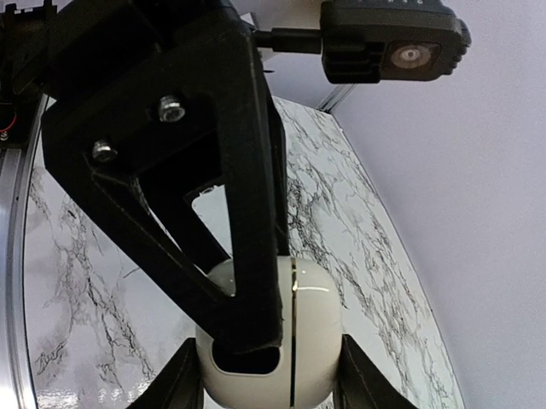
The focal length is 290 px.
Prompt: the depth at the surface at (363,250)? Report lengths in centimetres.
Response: Approx. 53.9 centimetres

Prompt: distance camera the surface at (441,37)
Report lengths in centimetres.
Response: Approx. 7.7 centimetres

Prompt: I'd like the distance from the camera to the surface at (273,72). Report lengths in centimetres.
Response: Approx. 70.7 centimetres

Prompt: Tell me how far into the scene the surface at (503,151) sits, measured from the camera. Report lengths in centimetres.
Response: Approx. 47.5 centimetres

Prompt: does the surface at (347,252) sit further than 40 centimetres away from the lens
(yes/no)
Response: Yes

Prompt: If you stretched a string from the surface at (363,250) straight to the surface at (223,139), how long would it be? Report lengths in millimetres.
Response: Approx. 526 millimetres

